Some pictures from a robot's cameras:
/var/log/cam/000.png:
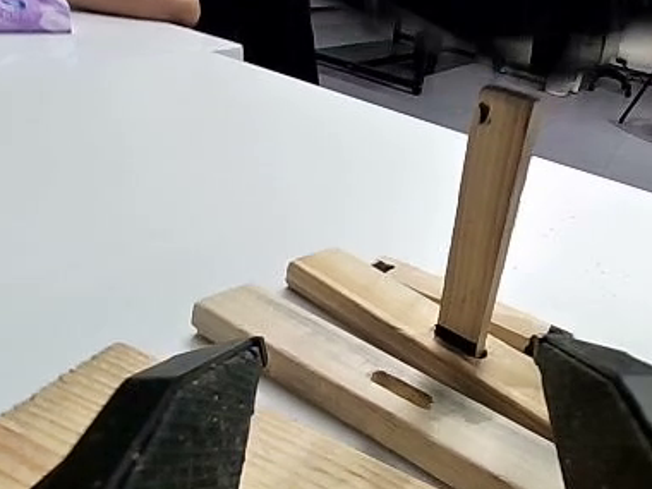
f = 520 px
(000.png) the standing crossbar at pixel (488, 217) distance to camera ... 210 mm
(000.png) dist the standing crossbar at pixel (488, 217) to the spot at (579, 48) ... 66 mm
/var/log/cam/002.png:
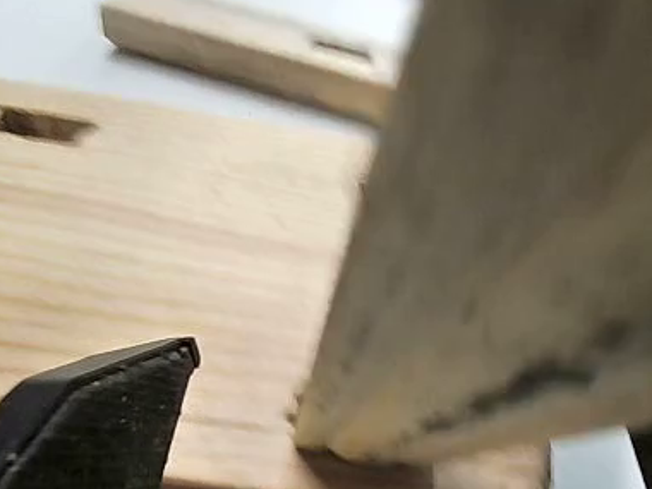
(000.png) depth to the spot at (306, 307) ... 295 mm
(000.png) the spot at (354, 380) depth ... 219 mm
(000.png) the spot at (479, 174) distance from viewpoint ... 207 mm
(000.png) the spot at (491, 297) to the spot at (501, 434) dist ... 59 mm
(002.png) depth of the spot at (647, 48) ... 33 mm
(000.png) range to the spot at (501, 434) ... 197 mm
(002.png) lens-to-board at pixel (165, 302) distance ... 143 mm
